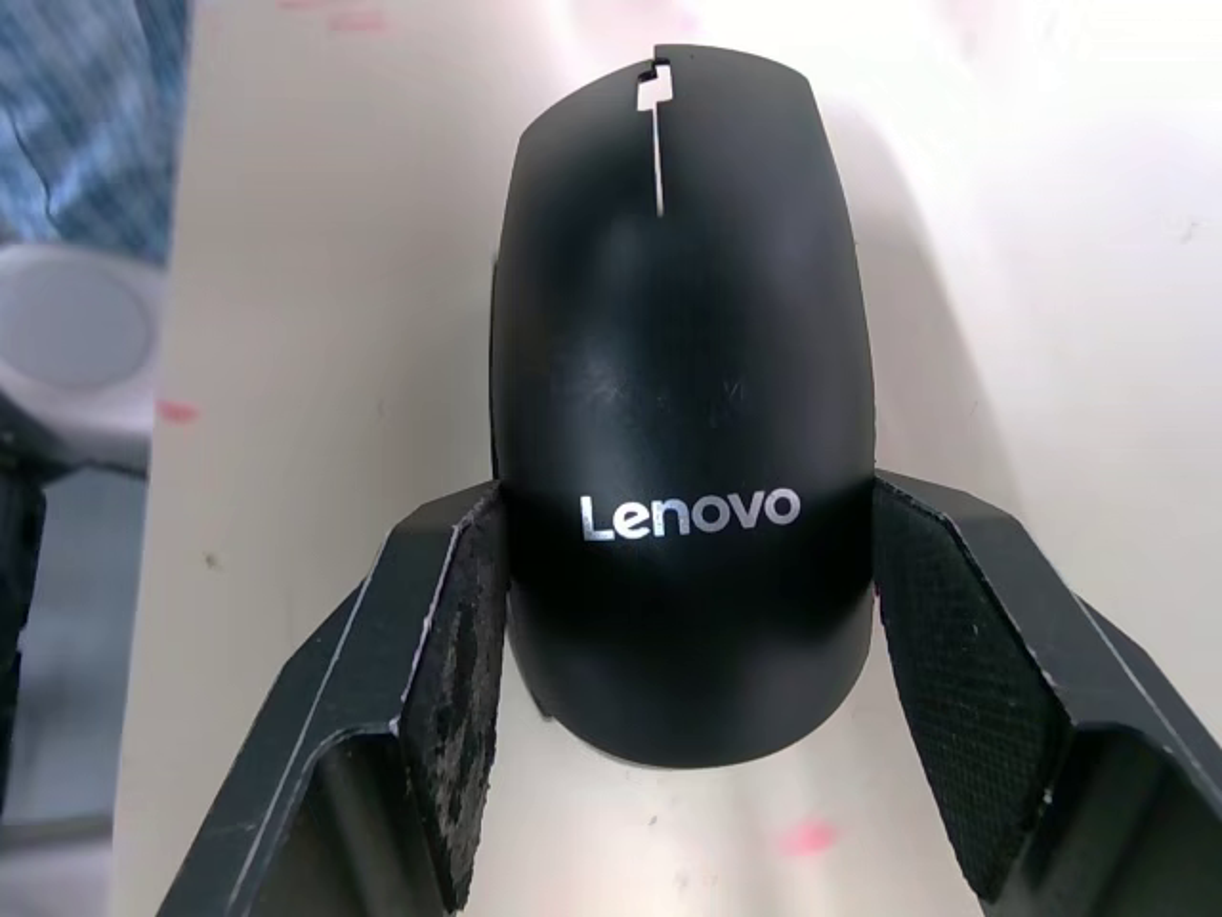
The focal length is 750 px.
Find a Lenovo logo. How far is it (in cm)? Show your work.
Pixel: (634, 520)
Endpoints: (583, 519), (799, 509)
Span in pixels = √((799 − 583)² + (519 − 509)²) = 216 px
Actual span ≈ 2.6 cm
Distance = focal length × actual span ÷ span in pixels = 750 × 2.6 ÷ 216 = 9.0 cm
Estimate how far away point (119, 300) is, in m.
0.362
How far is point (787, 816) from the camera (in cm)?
13.2
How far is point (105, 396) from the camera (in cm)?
34.2
